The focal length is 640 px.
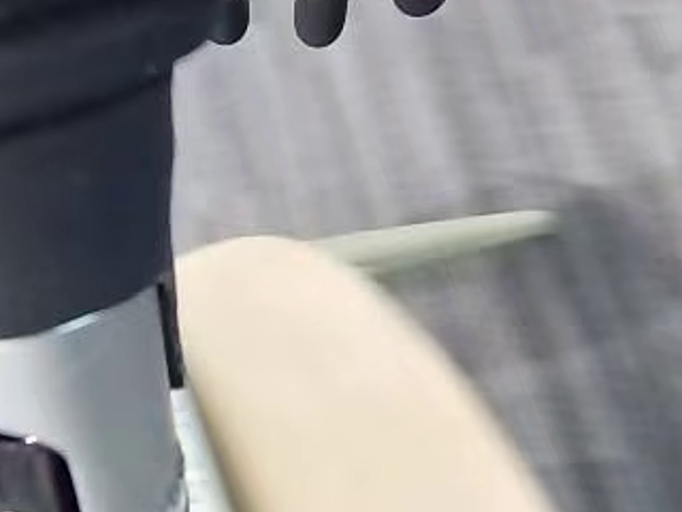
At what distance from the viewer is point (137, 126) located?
0.054 metres

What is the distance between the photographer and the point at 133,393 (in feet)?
0.214

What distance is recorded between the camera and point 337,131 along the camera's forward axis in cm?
71.6

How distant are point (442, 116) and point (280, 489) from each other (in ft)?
1.569

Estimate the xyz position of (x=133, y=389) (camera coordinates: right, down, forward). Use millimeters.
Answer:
(-21, 14, 65)

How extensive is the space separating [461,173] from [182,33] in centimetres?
62.4

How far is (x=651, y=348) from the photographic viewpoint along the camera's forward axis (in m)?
0.613

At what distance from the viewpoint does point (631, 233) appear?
0.609 metres

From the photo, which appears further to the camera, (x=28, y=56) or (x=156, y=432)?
(x=156, y=432)

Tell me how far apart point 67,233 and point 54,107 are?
0.012 metres

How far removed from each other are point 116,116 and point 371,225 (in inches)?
25.92

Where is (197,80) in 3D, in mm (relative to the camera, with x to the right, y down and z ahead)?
(-185, -230, 803)

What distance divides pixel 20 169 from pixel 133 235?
0.013m

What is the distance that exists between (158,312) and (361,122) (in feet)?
2.152

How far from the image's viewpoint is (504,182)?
64.5 cm

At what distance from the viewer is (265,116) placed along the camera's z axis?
762 mm

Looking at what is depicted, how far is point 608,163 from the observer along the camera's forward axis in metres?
0.608

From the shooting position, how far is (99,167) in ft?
0.172

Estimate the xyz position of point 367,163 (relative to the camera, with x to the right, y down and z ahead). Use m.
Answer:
(0.028, -0.101, 0.702)
